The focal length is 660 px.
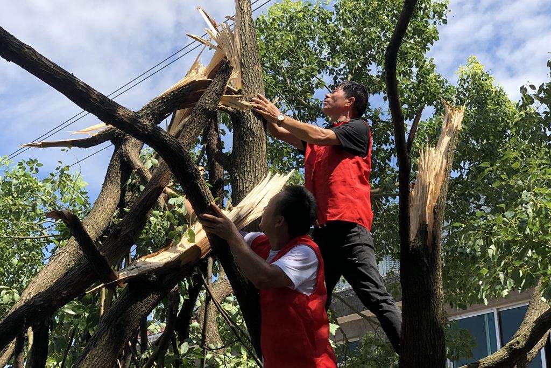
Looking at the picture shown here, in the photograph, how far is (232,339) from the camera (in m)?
6.63

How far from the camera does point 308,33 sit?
11.4 meters

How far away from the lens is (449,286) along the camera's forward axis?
30.2 feet

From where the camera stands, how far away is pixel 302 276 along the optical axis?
2.80 meters

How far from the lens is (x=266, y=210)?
10.2 feet

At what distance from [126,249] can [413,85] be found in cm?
781

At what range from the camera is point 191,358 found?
15.4 feet

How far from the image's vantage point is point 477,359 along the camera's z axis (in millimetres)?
12383

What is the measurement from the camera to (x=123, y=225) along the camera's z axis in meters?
4.29

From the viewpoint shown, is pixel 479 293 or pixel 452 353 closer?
pixel 479 293

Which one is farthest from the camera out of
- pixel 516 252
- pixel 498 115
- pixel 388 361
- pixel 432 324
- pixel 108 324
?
pixel 498 115

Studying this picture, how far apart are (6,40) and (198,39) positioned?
1870 millimetres

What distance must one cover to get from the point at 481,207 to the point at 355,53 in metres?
3.28

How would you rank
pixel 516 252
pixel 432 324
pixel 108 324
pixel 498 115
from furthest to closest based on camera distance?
pixel 498 115, pixel 516 252, pixel 108 324, pixel 432 324

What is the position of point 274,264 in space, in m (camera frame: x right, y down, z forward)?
(-0.01, 0.34, 2.75)

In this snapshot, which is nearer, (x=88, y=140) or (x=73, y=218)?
(x=73, y=218)

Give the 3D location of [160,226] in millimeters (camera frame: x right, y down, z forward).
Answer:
(-822, 304, 4711)

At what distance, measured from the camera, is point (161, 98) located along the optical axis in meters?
4.82

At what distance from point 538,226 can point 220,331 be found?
362cm

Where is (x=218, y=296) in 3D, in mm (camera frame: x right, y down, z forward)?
(-476, 939, 5520)

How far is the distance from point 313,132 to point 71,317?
222 centimetres

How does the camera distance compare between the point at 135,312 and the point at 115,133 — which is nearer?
the point at 135,312

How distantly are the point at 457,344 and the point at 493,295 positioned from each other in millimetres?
2685
